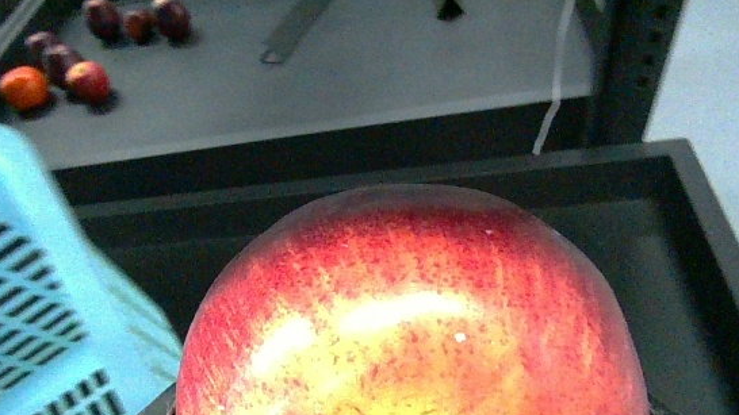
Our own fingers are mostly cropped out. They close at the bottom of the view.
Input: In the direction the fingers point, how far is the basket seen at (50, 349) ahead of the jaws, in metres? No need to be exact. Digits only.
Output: 0.23
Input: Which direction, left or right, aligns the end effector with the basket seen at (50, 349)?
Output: left
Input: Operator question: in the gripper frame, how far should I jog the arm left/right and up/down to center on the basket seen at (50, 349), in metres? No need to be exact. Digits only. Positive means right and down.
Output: -0.23, 0.17
